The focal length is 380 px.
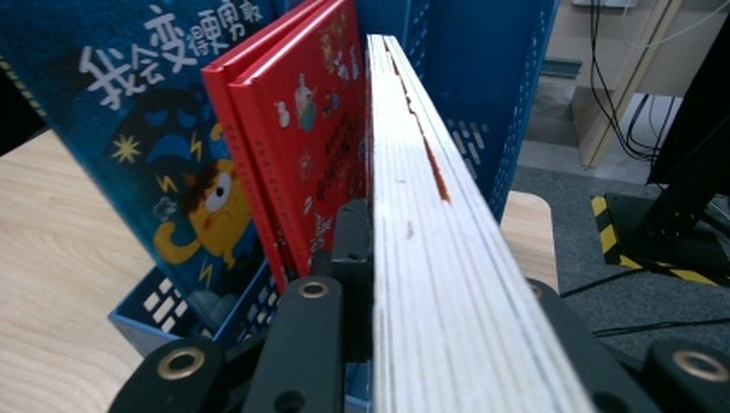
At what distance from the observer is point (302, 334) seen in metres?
0.064

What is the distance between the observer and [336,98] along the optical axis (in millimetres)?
267

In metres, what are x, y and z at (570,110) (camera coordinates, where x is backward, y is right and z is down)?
(-1.851, 1.030, -0.475)

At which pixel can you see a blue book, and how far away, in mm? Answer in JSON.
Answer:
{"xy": [129, 104], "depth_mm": 228}

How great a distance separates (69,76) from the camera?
197 millimetres

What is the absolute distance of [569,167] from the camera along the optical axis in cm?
151.9

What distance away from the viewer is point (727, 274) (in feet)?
3.618

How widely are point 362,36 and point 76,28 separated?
0.682 ft

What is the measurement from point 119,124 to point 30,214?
0.381m

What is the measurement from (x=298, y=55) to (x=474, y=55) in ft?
0.569

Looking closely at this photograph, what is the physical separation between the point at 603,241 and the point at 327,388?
140.5cm

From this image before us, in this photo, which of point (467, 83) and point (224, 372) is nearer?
point (224, 372)

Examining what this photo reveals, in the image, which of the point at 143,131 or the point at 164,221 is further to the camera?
the point at 164,221

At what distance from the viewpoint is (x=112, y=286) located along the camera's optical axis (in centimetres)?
39.1

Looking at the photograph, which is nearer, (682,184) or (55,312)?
(55,312)

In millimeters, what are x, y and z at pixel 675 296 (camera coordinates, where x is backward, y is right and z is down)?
(-1059, 891, 259)

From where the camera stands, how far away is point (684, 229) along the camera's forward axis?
116.7cm

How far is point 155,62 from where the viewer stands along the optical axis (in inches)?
9.43
